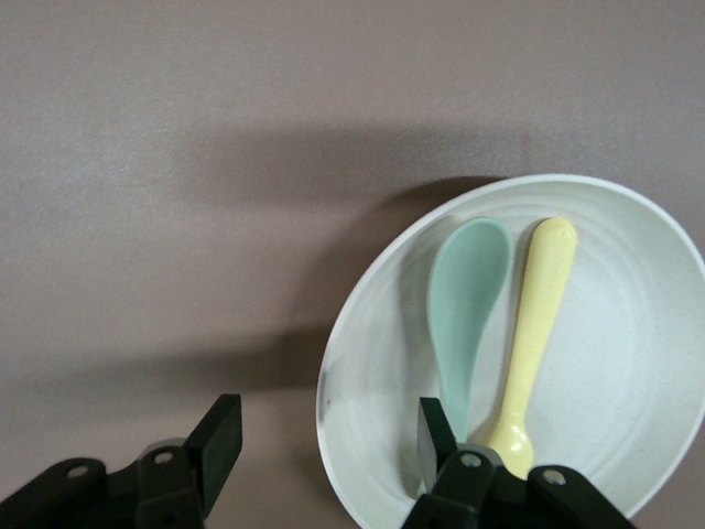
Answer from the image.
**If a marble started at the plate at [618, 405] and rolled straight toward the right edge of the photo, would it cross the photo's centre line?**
no

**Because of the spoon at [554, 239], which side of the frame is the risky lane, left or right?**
right

